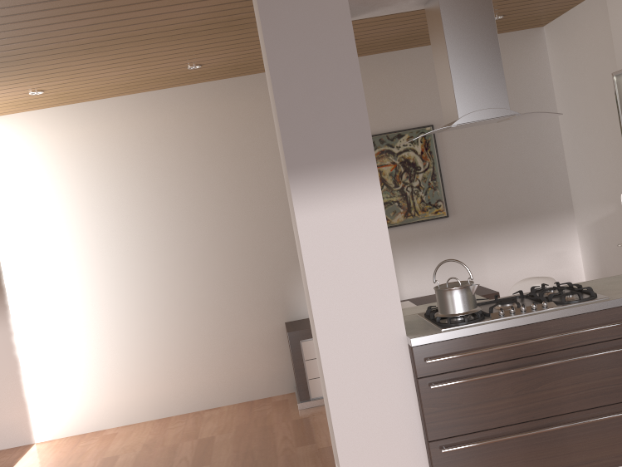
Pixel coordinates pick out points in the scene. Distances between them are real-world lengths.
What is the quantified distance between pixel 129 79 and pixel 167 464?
9.09ft

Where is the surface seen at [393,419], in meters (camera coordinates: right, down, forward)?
(0.37, 0.84, 3.34)

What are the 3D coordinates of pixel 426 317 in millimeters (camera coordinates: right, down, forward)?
(569, 411, 3636)

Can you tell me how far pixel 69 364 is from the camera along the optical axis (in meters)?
6.12

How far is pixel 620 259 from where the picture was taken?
572 cm

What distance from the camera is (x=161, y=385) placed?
6181 millimetres

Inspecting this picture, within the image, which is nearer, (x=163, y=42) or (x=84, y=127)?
(x=163, y=42)

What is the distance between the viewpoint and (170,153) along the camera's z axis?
20.1ft

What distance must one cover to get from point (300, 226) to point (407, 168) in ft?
10.3

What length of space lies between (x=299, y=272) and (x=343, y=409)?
2963mm

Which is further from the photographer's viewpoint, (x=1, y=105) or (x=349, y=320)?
(x=1, y=105)

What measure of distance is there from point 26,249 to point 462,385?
4.13 m

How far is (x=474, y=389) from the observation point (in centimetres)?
328

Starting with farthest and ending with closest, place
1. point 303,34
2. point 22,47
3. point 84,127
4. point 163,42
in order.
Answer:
point 84,127
point 163,42
point 22,47
point 303,34

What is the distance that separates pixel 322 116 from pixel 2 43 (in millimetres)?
1902

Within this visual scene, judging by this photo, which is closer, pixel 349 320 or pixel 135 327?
pixel 349 320

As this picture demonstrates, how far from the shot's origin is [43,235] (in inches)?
239

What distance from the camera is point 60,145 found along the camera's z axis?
6.05m

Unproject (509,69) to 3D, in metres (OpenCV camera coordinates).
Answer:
(1.71, -1.41, 6.31)

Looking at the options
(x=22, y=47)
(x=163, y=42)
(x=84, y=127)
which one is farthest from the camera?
(x=84, y=127)

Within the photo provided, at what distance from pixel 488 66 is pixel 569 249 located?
3.46 m

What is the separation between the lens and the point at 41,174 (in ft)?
19.8

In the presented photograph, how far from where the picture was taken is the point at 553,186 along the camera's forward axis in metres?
6.38
